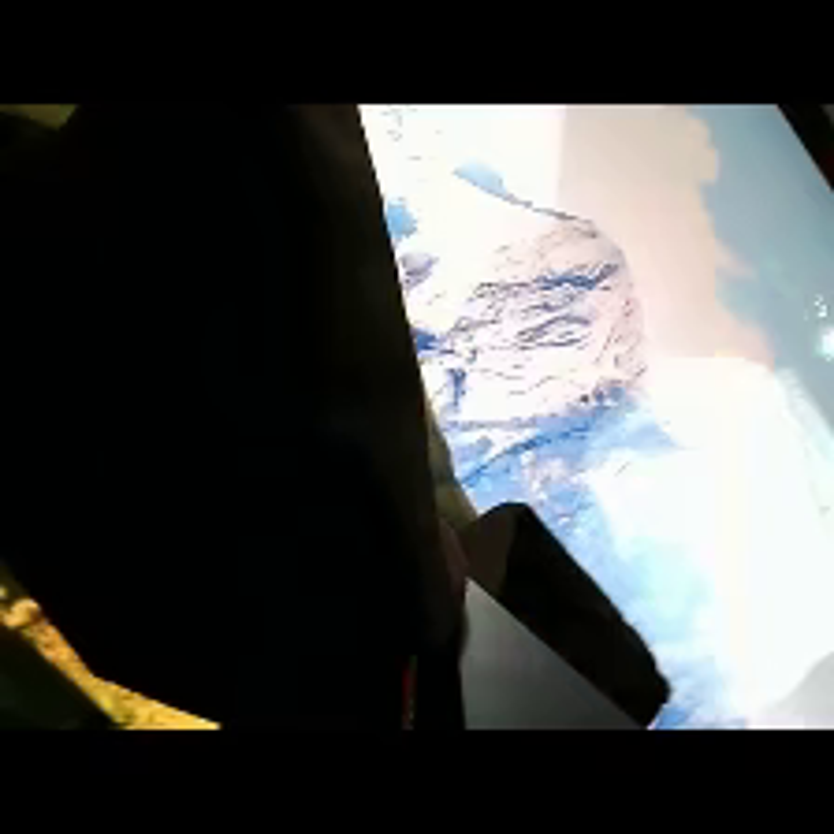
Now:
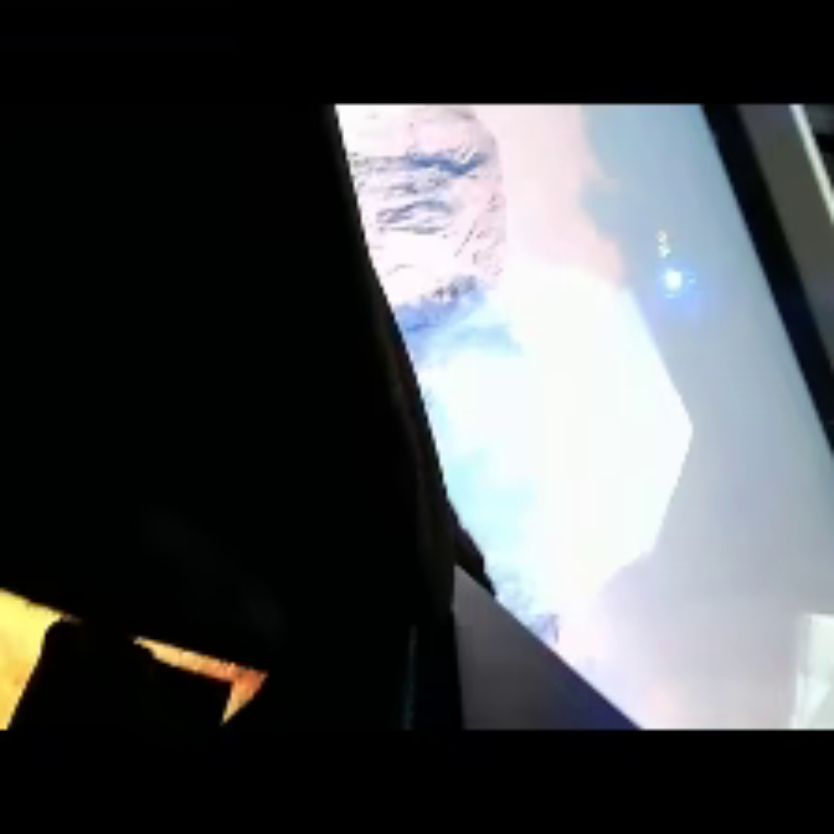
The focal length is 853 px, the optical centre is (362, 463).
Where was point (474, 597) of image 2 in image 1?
on the gripper
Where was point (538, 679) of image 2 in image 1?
on the gripper
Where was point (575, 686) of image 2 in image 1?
on the gripper
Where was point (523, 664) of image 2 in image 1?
on the gripper
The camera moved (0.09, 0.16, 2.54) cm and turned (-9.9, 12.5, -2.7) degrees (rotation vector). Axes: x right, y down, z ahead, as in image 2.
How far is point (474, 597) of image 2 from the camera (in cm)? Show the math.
Match in image 1: it moves with the camera, so can't triangulate
Depth ≈ 14.8 cm
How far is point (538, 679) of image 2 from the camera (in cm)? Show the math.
Match in image 1: it moves with the camera, so can't triangulate
Depth ≈ 11.7 cm
